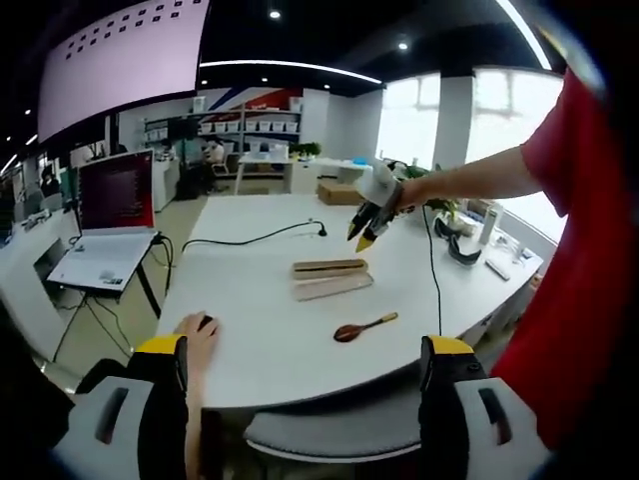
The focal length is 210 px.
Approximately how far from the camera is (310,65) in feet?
10.608

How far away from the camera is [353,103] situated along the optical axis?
5313 millimetres

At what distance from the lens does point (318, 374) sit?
1.111 feet

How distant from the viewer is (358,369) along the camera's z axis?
35.3cm

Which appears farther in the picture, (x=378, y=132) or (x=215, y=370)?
(x=378, y=132)

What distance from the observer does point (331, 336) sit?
0.425 m

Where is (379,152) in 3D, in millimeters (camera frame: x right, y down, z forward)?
(1544, -2082, 4437)

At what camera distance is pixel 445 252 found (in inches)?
33.07

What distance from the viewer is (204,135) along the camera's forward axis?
4.824 meters

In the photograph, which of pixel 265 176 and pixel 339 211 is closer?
pixel 339 211

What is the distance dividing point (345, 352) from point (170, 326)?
39.3cm

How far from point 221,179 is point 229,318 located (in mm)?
5193

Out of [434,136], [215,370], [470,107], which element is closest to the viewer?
[215,370]

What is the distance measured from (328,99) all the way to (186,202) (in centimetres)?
487.3

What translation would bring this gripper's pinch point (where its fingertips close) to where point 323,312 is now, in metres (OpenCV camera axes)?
(0.028, 0.118, 0.365)

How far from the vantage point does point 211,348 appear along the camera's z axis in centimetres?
35.3

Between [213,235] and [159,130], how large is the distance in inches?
234.77

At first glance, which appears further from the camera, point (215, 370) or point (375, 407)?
point (215, 370)

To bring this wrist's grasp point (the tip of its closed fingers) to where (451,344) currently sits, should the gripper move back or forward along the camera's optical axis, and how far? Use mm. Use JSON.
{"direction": "back", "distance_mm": 38}

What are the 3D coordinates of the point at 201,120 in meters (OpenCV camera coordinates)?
(-3.258, -3.528, 4.770)

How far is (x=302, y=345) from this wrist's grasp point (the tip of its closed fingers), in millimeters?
318

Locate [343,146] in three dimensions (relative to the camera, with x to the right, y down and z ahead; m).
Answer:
(0.939, -2.942, 6.005)

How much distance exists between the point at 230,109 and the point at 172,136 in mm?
2508

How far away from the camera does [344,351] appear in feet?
1.284

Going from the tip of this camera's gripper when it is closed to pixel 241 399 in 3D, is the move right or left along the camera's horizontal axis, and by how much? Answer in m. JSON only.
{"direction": "left", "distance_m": 0.121}

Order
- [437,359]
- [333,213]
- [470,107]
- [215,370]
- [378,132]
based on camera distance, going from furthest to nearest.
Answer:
[378,132]
[470,107]
[333,213]
[215,370]
[437,359]

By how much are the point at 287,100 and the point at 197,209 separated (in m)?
4.250
